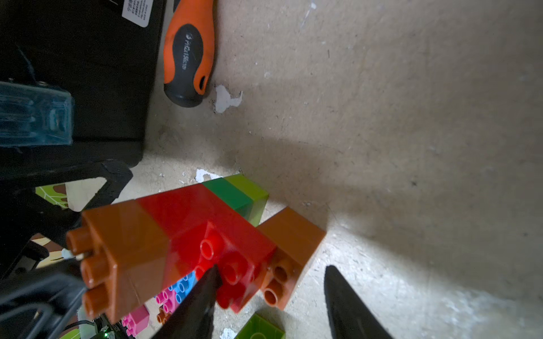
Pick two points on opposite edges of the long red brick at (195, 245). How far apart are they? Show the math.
Actual span: about 7.1 cm
Edges: (138, 198), (254, 293)
Span in the image = sqrt((254 - 138)^2 + (293 - 198)^2) = 150 px
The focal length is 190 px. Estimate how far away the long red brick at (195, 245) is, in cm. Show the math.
Depth = focal length * actual span / span in the image = 190 * 7.1 / 150 = 9.0 cm
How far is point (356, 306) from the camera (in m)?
0.069
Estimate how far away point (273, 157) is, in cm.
13.9
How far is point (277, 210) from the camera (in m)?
0.142
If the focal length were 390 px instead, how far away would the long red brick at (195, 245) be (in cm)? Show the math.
Depth = focal length * actual span / span in the image = 390 * 7.1 / 150 = 18.5 cm
